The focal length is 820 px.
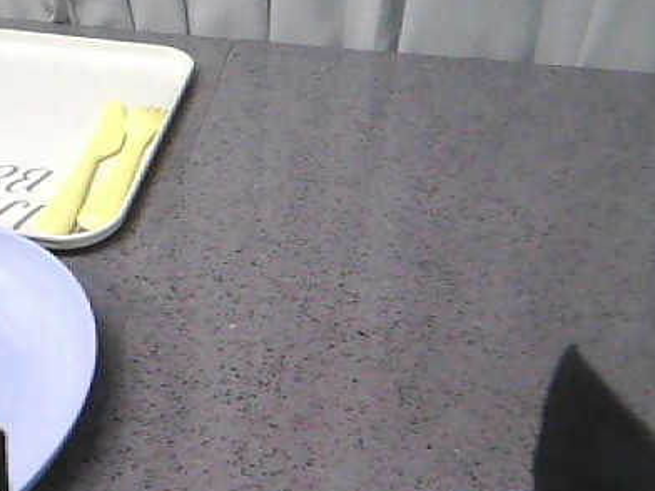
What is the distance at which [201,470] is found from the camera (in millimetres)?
352

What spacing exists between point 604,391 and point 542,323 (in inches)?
13.54

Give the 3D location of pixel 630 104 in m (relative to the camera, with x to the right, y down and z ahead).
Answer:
(0.232, -0.109, 0.663)

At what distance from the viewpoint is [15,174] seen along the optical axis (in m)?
0.512

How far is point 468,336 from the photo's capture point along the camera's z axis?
0.435m

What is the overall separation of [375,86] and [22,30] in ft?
0.959

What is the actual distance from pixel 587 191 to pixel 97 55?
385mm

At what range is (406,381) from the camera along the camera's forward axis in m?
0.405

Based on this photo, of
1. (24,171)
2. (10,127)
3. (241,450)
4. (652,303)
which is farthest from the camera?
(10,127)

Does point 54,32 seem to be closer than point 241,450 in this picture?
No

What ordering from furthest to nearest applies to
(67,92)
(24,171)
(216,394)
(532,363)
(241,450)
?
1. (67,92)
2. (24,171)
3. (532,363)
4. (216,394)
5. (241,450)

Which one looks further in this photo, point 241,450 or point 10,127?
point 10,127

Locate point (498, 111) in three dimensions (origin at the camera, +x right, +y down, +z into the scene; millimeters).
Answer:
(128, -102, 637)

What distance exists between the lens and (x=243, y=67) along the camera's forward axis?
664mm

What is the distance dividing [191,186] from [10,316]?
15.7 centimetres

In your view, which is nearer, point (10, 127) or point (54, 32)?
point (10, 127)

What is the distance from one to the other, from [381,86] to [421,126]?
0.066 meters

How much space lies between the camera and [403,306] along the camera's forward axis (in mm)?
449

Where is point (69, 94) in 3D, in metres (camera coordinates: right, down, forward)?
(-0.193, -0.113, 0.601)

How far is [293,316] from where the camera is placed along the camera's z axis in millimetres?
434

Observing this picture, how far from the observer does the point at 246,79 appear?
2.125 ft

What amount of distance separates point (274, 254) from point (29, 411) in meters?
0.169

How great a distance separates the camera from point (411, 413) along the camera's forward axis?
15.32 inches
